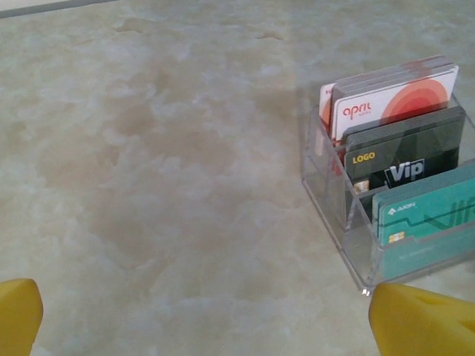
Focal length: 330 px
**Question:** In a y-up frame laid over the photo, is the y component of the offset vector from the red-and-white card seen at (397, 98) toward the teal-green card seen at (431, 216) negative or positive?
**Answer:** negative

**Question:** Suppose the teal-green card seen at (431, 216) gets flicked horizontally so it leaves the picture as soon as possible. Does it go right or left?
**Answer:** right

